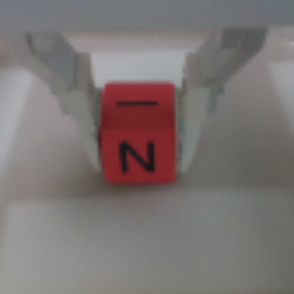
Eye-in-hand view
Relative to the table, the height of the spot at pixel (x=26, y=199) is 0.0 cm.
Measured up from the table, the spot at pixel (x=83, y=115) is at 3.9 cm.
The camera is 14.6 cm above the table.
